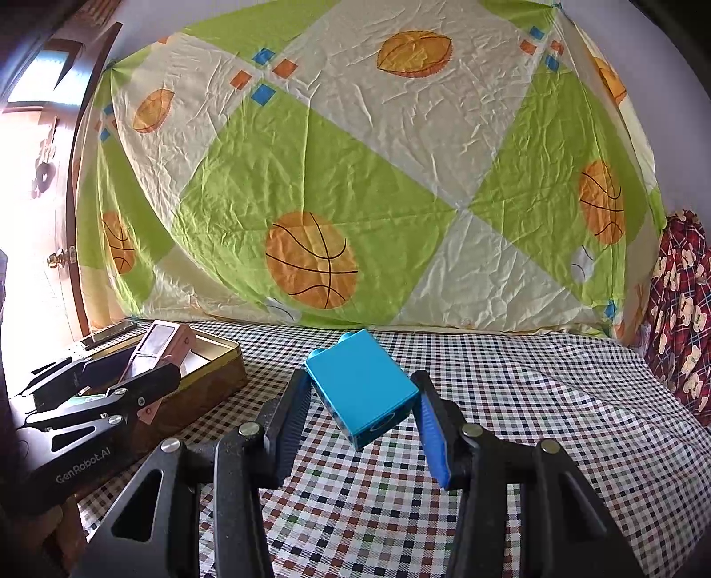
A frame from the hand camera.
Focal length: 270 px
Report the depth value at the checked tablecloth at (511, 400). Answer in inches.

10.5 in, roughly.

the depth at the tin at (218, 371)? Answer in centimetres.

It's about 27.1 cm away.

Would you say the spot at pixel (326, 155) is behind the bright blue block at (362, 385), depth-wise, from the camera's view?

Yes

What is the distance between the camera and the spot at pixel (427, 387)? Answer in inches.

It's about 4.0 in away.

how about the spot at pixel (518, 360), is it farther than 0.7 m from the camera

No

